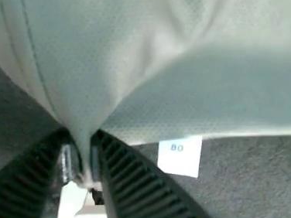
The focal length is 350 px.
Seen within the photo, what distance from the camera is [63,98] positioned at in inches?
4.97

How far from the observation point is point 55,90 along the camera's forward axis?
125mm

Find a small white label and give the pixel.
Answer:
(178, 155)

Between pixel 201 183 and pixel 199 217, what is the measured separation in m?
0.128

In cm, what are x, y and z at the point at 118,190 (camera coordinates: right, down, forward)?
(-0.7, 2.3, 9.8)

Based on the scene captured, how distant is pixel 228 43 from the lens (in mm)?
141

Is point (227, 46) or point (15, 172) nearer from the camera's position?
point (15, 172)

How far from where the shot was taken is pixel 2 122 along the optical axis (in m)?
0.168

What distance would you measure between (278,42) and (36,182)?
109 mm

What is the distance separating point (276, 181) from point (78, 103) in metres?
0.152

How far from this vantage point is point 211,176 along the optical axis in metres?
0.211

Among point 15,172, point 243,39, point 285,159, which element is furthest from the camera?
point 285,159

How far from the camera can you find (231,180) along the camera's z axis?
21.8 centimetres

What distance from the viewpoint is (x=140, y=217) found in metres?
0.089

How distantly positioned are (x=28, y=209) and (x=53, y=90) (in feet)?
0.160

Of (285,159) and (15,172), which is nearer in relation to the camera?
(15,172)

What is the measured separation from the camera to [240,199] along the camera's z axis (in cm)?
23.3

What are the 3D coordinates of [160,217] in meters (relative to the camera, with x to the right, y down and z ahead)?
(0.004, 0.027, 0.089)
